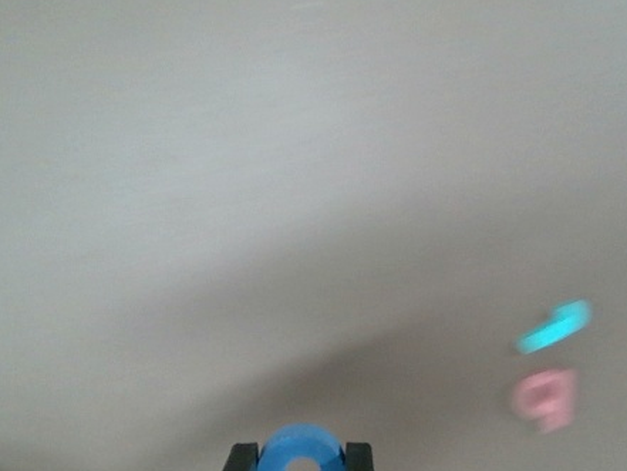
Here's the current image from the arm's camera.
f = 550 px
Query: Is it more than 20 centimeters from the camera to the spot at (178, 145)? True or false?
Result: True.
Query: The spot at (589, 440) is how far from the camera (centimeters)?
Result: 29.8 centimeters.
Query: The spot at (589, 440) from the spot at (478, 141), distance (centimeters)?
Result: 17.9 centimeters.
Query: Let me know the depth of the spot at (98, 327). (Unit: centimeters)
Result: 28.1 centimeters.
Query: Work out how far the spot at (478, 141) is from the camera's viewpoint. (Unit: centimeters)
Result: 28.6 centimeters.
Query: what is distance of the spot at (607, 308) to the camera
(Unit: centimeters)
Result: 29.5 centimeters.
